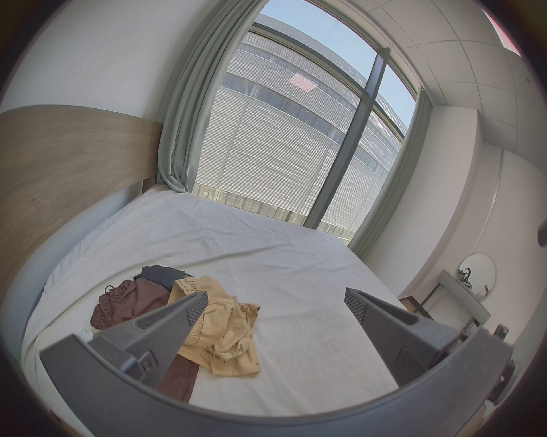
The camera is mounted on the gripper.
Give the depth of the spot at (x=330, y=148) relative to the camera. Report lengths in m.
1.430 m
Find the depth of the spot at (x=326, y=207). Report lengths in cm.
156.8 cm
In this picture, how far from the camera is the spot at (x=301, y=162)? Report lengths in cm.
141.4 cm
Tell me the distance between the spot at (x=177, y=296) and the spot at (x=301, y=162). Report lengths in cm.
144.4 cm
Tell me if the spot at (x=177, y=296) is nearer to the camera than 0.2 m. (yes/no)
No
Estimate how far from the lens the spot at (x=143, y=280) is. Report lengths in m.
0.331 m
